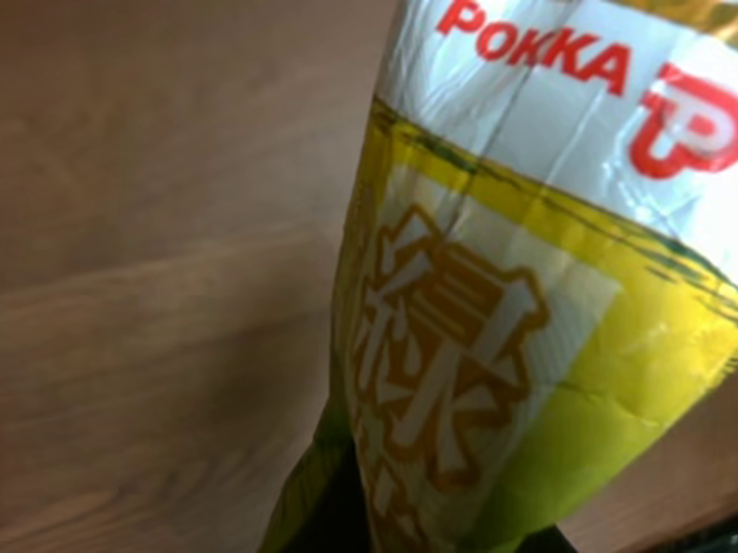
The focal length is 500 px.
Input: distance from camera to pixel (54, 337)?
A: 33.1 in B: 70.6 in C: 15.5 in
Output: C
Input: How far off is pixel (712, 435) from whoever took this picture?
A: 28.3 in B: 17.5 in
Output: B
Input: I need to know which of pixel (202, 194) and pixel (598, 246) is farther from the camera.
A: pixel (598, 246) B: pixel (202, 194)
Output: B
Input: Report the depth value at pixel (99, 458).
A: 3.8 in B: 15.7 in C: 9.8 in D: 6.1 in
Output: B
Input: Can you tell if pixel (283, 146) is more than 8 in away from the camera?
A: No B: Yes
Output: B
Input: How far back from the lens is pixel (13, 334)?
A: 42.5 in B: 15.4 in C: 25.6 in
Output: B
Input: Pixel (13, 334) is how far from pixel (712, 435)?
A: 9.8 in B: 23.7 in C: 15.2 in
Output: B
